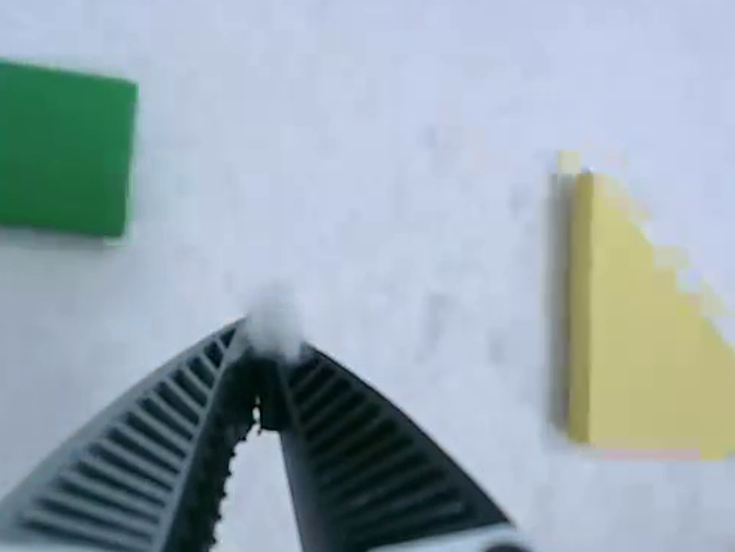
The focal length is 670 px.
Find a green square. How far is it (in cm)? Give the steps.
Location: (48, 148)
Endpoints: (37, 229), (57, 67)
Size in the image = √((57 - 37)² + (229 - 67)²) = 163 px
True size ≈ 3.6 cm
Distance from the camera = focal length × true size / size in the image = 670 × 3.6 / 163 = 14.8 cm
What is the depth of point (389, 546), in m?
0.079
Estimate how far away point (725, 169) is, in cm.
19.3
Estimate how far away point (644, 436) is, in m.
0.171
